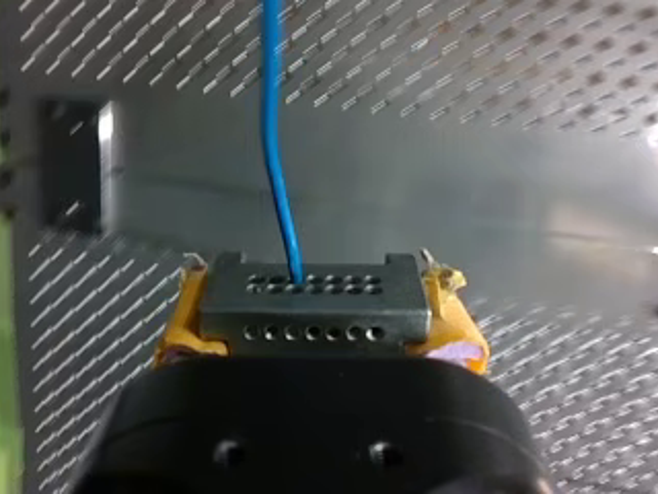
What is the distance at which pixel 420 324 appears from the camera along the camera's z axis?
114 millimetres

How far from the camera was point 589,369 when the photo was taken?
451 mm

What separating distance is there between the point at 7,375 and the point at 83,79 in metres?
0.272

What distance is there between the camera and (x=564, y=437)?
18.47 inches

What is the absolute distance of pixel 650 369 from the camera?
1.457 feet

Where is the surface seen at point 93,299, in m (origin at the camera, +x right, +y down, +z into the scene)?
(-0.193, 0.043, 0.499)

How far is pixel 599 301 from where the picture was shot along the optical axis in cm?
43.6

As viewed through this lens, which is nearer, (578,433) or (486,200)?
(486,200)

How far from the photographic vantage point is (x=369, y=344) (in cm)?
11.7

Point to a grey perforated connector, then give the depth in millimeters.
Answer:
(311, 289), 119 millimeters

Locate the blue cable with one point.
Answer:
(276,145)

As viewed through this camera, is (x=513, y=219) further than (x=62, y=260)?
No

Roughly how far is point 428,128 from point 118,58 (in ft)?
0.737

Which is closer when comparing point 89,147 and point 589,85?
point 589,85

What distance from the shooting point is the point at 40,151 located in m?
0.465

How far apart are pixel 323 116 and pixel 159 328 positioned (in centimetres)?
21.8

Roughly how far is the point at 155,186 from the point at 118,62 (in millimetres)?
91

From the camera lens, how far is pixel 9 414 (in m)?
0.548

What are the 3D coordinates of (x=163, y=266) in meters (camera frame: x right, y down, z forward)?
(-0.130, 0.015, 0.481)
